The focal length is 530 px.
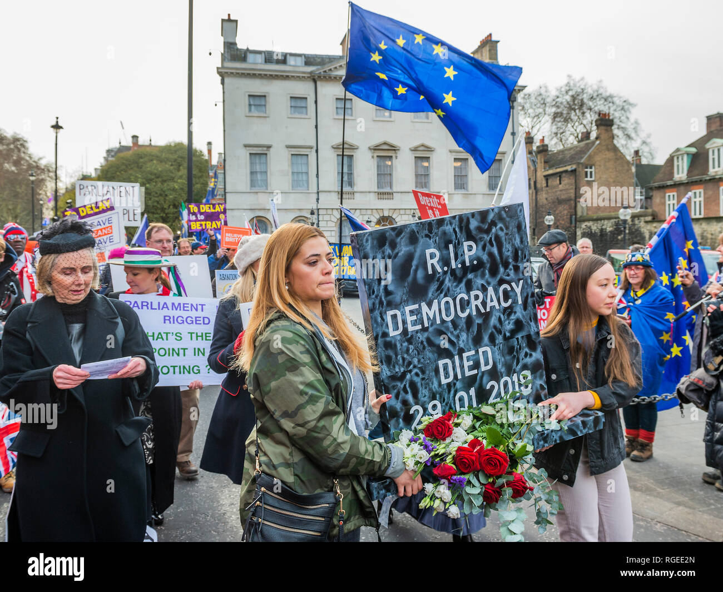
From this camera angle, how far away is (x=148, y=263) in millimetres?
4234

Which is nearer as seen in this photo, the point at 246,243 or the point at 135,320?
the point at 135,320

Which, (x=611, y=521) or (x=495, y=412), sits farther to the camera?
(x=611, y=521)

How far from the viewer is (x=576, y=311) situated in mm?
2857

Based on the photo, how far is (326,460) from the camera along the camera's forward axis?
6.00 feet

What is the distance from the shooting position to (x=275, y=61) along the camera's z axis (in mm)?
35812

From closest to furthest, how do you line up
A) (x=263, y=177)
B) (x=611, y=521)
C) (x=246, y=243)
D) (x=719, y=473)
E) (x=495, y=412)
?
(x=495, y=412) < (x=611, y=521) < (x=246, y=243) < (x=719, y=473) < (x=263, y=177)

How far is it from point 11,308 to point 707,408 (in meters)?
6.23

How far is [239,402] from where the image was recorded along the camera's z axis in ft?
11.6

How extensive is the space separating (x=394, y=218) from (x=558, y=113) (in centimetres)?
2069

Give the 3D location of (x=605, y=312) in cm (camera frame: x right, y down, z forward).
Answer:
(128, 9, 279)

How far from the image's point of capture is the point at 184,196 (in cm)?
4788

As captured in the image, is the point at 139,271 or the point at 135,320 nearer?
the point at 135,320

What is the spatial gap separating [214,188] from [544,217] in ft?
86.6

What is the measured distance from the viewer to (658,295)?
217 inches

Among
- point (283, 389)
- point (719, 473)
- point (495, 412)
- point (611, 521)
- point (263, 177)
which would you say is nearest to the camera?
point (283, 389)

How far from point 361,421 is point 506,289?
85 centimetres

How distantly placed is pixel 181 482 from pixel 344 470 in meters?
3.61

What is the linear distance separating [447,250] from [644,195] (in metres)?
55.0

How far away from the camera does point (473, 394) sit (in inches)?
87.9

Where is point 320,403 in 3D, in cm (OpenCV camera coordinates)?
(-14, 37, 183)

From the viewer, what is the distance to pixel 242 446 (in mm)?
3475

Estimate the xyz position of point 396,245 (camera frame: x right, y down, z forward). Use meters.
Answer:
(0.14, -0.20, 2.08)
